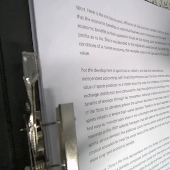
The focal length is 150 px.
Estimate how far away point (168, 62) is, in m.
0.20
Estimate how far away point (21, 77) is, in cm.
9.5
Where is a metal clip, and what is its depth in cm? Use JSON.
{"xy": [67, 155], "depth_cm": 9.7}
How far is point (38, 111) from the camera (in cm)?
9.9
